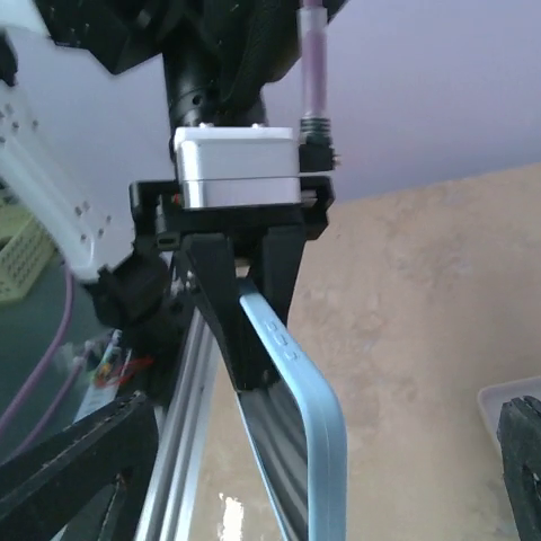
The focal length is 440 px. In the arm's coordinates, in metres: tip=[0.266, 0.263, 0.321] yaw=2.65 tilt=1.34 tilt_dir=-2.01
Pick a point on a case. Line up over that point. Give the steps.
Case: pixel (316, 407)
Going straight down, the gripper lands: below the image
Gap right in the image: about -0.008 m
Gap up in the image: about 0.022 m
Image right, in the arm's axes = (cos(yaw), sin(yaw)) = (cos(2.65), sin(2.65)) = (-0.882, 0.472)
Image up, in the arm's axes = (-sin(yaw), cos(yaw)) = (-0.472, -0.882)
Move = gap right * image right + gap up * image up = -0.008 * (-0.882, 0.472) + 0.022 * (-0.472, -0.882) = (-0.003, -0.023) m
New position = tip + move = (0.266, 0.263) + (-0.003, -0.023) = (0.263, 0.240) m
Distance to move = sqrt((-0.003)^2 + (-0.023)^2) = 0.023 m
Lined up before the move (within 0.02 m)? 0.023 >= 0.02, so no
